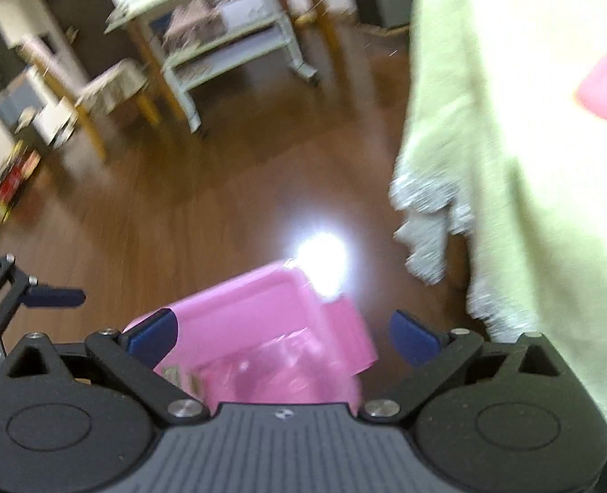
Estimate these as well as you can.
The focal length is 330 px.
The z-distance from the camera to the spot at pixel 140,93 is 153.4 centimeters.
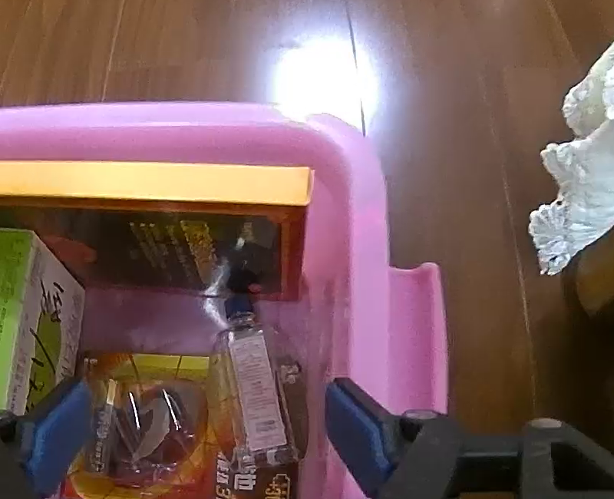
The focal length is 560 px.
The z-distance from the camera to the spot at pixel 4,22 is 67.0 centimeters.
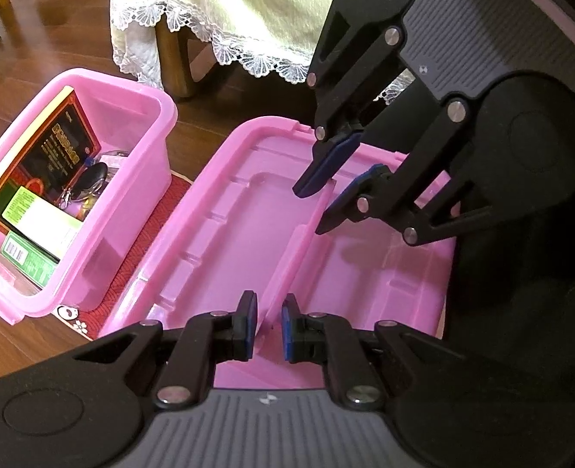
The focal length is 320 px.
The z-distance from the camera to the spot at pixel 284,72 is 43.6 centimeters.
